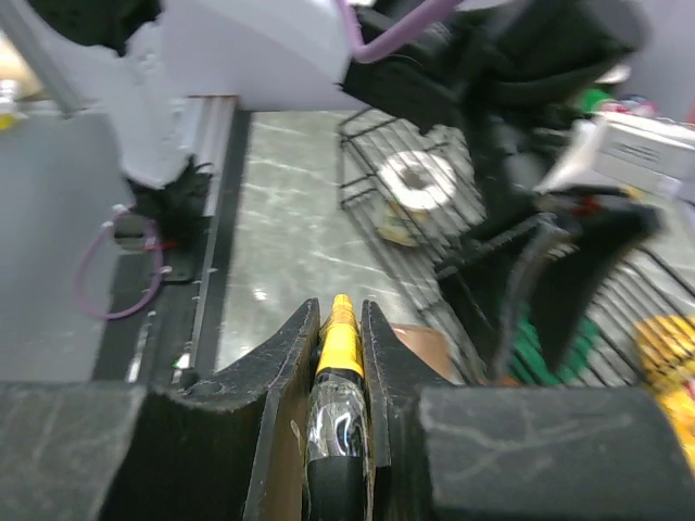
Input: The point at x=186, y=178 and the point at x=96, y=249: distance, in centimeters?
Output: Somewhere around 21 centimeters.
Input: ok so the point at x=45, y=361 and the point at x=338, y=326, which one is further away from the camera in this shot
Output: The point at x=45, y=361, by depth.
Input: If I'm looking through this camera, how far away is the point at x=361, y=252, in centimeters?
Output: The camera is 63 centimeters from the point at x=361, y=252.
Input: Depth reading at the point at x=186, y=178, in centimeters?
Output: Somewhere near 55 centimeters.
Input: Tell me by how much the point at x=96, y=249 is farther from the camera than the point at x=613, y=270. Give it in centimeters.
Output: The point at x=96, y=249 sits 36 centimeters further back.
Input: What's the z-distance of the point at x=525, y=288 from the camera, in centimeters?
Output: 25 centimeters.
